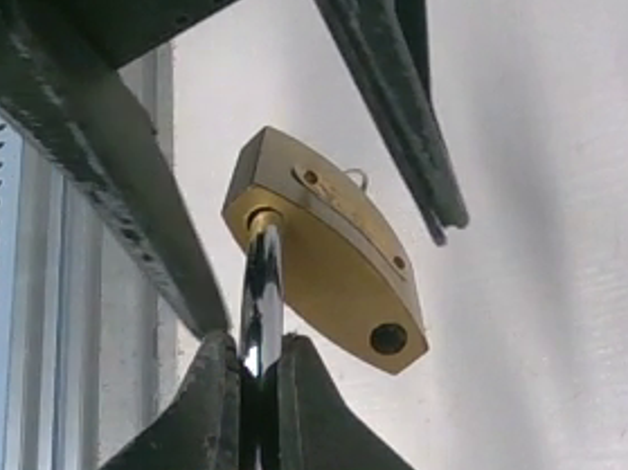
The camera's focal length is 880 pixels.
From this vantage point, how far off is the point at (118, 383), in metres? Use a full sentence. The point at (118, 383) sits 0.365 metres from the camera.
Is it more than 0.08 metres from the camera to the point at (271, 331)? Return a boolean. true
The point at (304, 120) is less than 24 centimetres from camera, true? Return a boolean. false
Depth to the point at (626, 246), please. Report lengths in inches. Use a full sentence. The point at (626, 246) sits 11.8 inches from the camera.
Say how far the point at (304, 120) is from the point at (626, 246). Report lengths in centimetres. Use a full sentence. The estimated distance from the point at (626, 246) to the point at (304, 120) is 14.1 centimetres.
